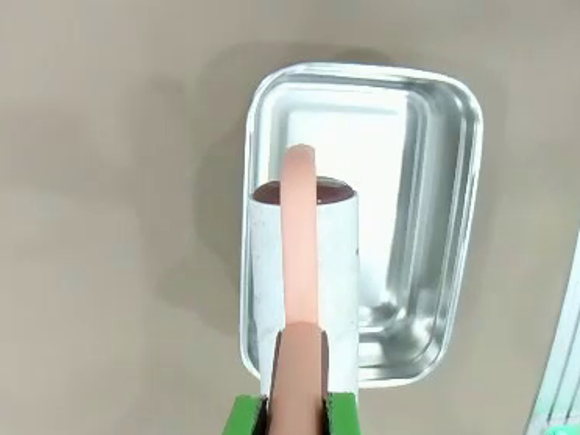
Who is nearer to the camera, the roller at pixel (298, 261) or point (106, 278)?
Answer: The roller at pixel (298, 261).
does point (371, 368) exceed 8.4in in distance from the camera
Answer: Yes.
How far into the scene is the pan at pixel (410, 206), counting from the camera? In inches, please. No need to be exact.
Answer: 14in.
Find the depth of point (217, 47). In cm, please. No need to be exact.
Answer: 32cm.
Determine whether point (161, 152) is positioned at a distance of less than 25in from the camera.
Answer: Yes.
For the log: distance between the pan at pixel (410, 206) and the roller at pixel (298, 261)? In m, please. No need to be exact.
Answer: 0.19m.
